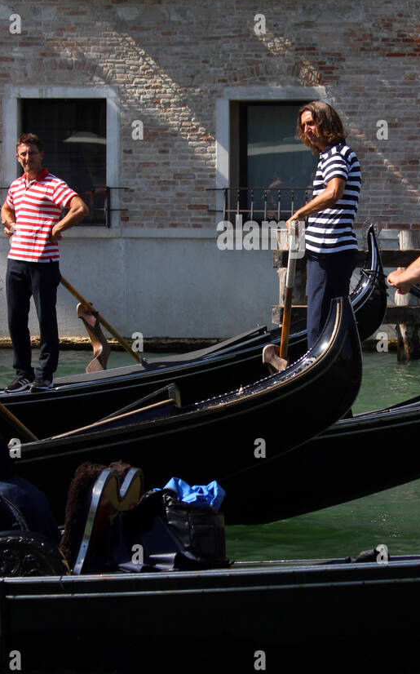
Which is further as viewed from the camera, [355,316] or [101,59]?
[101,59]

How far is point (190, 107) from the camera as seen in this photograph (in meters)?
19.0

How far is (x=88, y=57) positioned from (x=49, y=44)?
11.2 inches

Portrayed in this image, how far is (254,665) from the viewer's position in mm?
6310

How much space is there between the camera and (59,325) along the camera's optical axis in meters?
19.4

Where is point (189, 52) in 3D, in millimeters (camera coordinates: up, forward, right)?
(1935, 18983, -139)

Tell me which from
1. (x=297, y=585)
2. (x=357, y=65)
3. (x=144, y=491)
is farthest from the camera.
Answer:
(x=357, y=65)

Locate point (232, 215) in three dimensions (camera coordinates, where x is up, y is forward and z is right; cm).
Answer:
(84, 1914, 15)

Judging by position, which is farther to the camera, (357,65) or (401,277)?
(357,65)

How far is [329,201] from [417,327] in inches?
319

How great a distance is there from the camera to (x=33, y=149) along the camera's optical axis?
39.8 ft

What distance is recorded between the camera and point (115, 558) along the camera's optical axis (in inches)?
256

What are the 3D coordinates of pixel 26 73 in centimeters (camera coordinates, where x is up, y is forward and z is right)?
(181, 1912, -126)

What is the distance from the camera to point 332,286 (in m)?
9.30

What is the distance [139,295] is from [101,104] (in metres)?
1.36

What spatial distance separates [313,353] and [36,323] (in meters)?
11.1

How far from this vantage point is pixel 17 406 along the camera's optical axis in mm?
10093

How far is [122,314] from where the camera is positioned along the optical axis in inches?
758

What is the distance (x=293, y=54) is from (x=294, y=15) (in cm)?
27

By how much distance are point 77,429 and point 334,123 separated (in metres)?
1.32

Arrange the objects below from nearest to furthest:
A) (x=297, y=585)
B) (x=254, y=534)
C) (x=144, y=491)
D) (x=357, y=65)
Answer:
1. (x=297, y=585)
2. (x=144, y=491)
3. (x=254, y=534)
4. (x=357, y=65)

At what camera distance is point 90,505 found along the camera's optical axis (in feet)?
21.0

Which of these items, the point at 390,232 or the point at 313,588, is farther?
the point at 390,232
